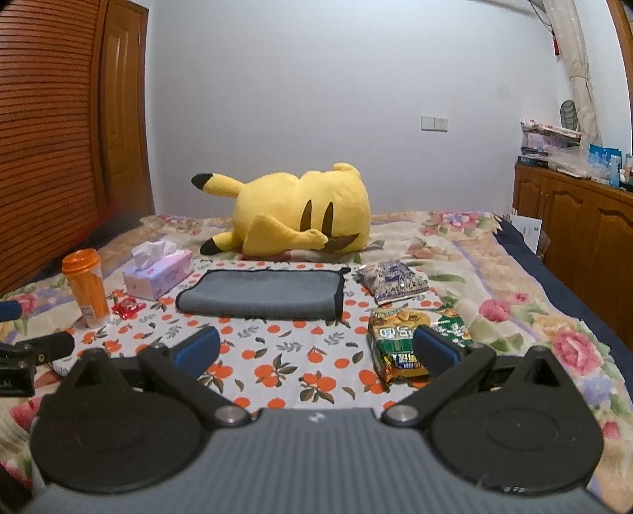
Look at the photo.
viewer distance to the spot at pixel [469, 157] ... 1.61 meters.
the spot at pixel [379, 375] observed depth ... 0.35 meters.
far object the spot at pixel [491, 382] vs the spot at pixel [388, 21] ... The spot at pixel [388, 21].
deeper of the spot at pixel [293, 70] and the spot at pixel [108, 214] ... The spot at pixel [293, 70].
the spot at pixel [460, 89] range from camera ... 1.45 meters.
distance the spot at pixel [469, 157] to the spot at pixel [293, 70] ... 1.23 meters.
